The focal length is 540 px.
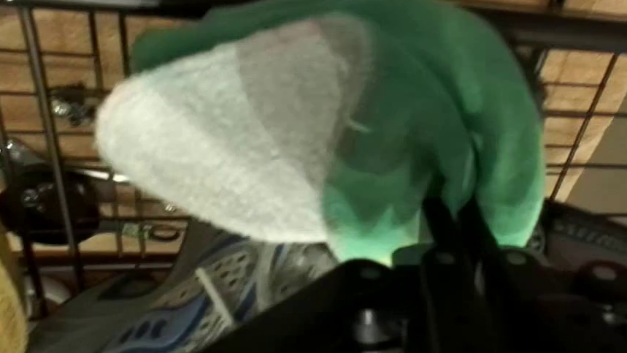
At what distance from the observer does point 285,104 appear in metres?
0.17

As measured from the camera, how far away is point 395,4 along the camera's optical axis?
156 millimetres

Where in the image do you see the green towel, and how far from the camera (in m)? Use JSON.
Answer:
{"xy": [429, 89], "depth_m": 0.155}

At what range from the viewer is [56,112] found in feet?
1.70

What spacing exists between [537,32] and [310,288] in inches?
5.62

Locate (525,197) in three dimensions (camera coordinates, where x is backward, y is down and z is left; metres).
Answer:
(-0.156, 0.006, -0.063)

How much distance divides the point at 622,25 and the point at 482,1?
0.34m

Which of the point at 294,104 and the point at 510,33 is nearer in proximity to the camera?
the point at 294,104

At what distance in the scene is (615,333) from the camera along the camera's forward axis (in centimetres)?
9.0

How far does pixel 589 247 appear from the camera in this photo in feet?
0.80

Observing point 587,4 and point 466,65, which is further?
point 587,4

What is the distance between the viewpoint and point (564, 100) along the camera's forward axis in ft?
1.98

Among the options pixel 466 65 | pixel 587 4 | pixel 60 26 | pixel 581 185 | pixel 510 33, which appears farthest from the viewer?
pixel 581 185

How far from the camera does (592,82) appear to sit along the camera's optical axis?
59.3 cm

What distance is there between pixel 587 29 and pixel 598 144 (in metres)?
0.52

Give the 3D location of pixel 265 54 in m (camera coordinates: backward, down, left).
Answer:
(-0.162, -0.037, 0.014)

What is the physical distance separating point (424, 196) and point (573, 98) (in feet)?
1.72

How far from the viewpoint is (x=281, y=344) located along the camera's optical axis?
0.317ft
